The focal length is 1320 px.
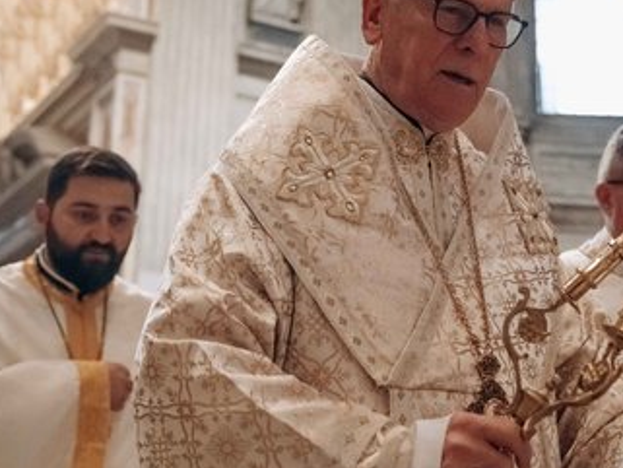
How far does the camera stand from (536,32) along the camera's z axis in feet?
44.6

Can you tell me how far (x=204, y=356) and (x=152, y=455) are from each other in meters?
0.18

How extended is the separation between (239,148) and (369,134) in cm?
23

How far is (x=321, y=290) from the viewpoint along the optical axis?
212 cm

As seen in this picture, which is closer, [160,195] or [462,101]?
[462,101]

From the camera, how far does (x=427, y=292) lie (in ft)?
7.33

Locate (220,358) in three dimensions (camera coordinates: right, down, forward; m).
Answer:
(-0.13, 0.18, 1.95)

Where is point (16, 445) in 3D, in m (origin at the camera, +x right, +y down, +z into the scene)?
(-0.80, 0.58, 3.73)

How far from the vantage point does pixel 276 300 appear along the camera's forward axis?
2.11m

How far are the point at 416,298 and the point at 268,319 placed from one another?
294mm

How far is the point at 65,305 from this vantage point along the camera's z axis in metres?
4.21

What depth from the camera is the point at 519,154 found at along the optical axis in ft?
8.25

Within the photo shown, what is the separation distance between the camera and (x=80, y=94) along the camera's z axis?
11.6 m

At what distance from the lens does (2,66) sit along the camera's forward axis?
14.6 metres

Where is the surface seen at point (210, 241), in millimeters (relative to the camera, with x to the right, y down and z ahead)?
(-159, 12, 2120)

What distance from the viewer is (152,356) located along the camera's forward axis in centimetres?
199

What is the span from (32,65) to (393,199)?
12032 mm

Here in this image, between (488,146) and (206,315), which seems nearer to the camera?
(206,315)

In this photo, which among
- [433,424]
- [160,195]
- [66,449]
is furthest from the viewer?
[160,195]

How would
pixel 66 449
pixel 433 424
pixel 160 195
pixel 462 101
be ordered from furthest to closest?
pixel 160 195, pixel 66 449, pixel 462 101, pixel 433 424

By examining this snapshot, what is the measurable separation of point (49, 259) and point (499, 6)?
233 cm

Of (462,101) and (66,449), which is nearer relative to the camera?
(462,101)

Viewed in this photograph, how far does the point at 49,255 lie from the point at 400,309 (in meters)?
2.25
